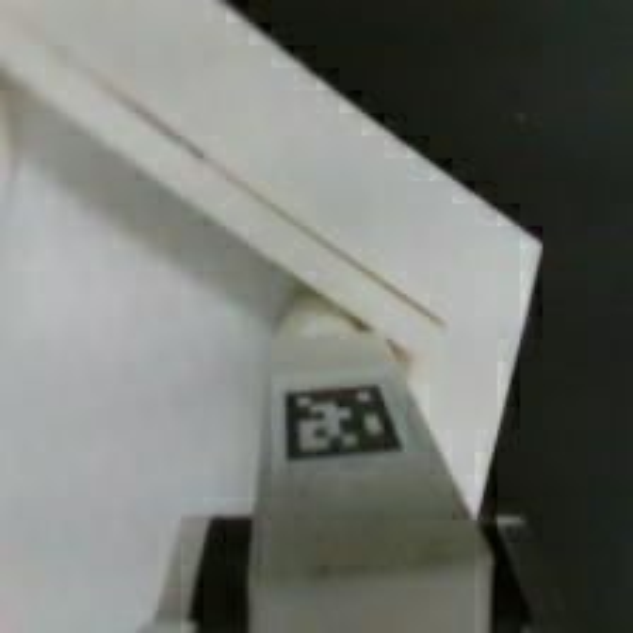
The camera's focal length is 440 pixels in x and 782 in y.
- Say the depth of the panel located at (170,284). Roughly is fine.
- 14 centimeters
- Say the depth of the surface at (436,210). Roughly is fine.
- 12 centimeters
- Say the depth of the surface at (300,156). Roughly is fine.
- 11 centimeters
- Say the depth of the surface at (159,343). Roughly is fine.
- 14 centimeters
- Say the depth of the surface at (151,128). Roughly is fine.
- 11 centimeters
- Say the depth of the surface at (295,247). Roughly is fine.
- 11 centimeters
